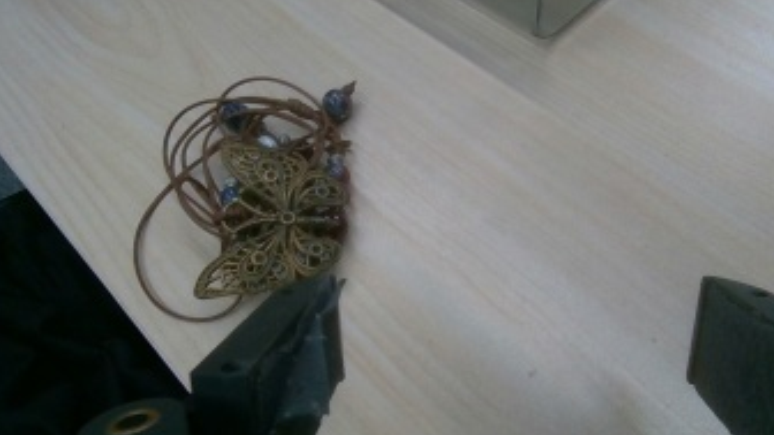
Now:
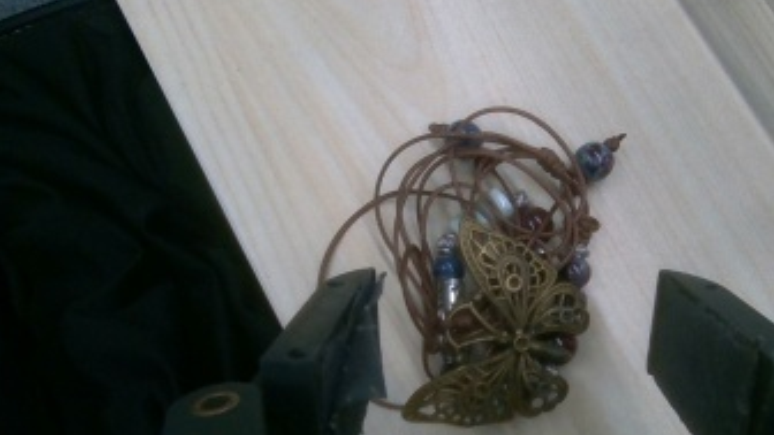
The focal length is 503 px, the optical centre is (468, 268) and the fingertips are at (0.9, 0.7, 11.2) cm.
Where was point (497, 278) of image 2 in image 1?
[256, 175]
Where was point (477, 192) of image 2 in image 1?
[247, 140]
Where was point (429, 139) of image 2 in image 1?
[196, 107]
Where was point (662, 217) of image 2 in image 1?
[403, 128]
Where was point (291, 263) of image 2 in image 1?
[113, 240]
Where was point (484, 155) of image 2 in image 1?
[246, 113]
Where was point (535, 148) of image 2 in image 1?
[283, 100]
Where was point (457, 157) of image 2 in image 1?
[224, 121]
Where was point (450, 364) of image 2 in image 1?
[228, 246]
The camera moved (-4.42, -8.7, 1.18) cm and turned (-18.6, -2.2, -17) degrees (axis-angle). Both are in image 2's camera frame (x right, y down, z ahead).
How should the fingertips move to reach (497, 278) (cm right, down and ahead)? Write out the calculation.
Match in image 1: (256, 175)
Lens distortion: small
With the camera's turn undone = (256, 175) rotated by (18.6, 2.2, 17) degrees = (316, -73)
Disparity in y = -73 - 278 = -351 px
Pixels from centre = -73 - 268 = -341 px
Depth = (focal length × move down - pixels from centre × move ahead) / disparity = (503 × (-8.7) - (-341) × 1.18) / (-351) = (-4376.1 - (-402.38)) / (-351) = -3973.72 / (-351) = 11.3 cm
Right of the camera = (x - centre x) × depth / focal length = (497 - 468) × 11.3 / 503 = 0.7 cm
Down from the camera = (y - centre y) × depth / focal length = (278 - 268) × 11.3 / 503 = 0.2 cm
Offset = (right, down, depth) - fingertips = (0.7, 0.2, 11.3) - (0.9, 0.7, 11.2) = (-0.2, -0.5, 0.1) cm
Between the fingers? yes
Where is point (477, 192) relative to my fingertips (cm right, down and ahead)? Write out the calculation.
Match in image 1: (247, 140)
Lens distortion: small
With the camera's turn undone = (247, 140) rotated by (18.6, 2.2, 17) degrees = (314, -122)
Disparity in y = -122 - 192 = -314 px
Pixels from centre = -122 - 268 = -390 px
Depth = (focal length × move down - pixels from centre × move ahead) / disparity = (503 × (-8.7) - (-390) × 1.18) / (-314) = (-4376.1 - (-460.2)) / (-314) = -3915.9 / (-314) = 12.5 cm
Right of the camera = (x - centre x) × depth / focal length = (477 - 468) × 12.5 / 503 = 0.2 cm
Down from the camera = (y - centre y) × depth / focal length = (192 - 268) × 12.5 / 503 = -1.9 cm
Offset = (right, down, depth) - fingertips = (0.2, -1.9, 12.5) - (0.9, 0.7, 11.2) = (-0.7, -2.6, 1.3) cm
Between the fingers? no
